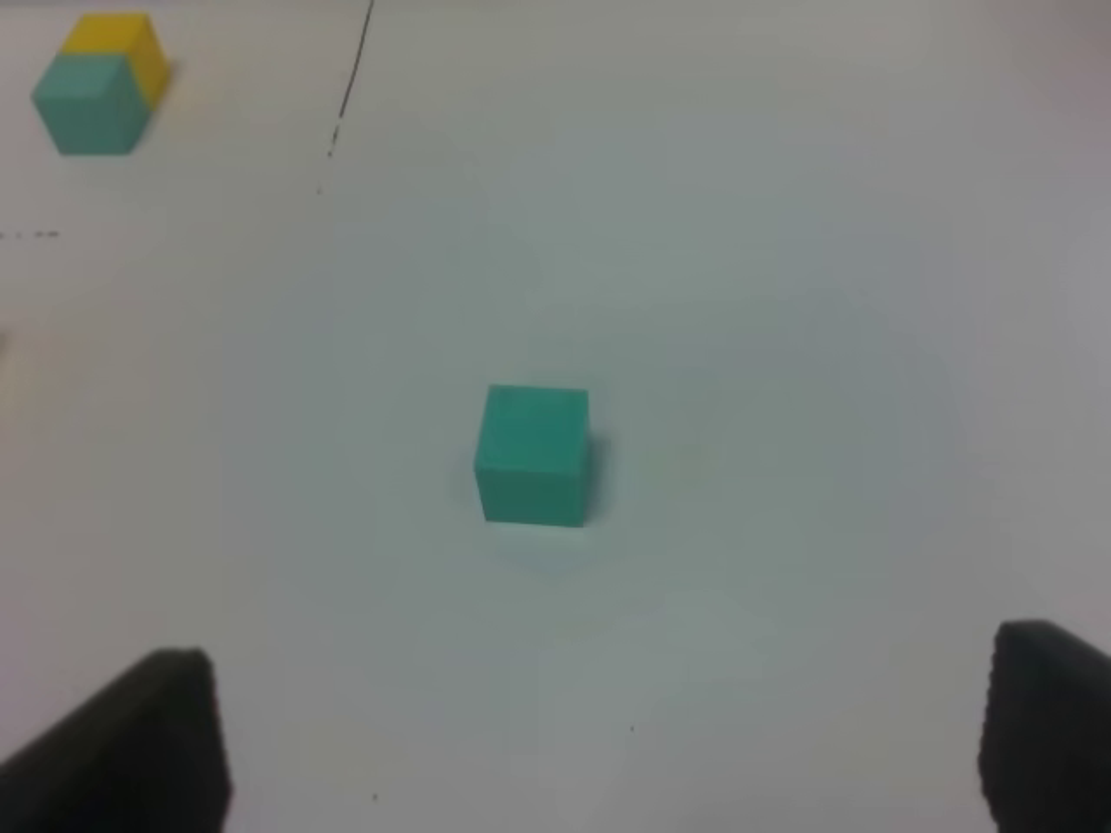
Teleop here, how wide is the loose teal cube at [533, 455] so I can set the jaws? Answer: Roughly 4 cm.
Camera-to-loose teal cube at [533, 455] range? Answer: Close to 33 cm.
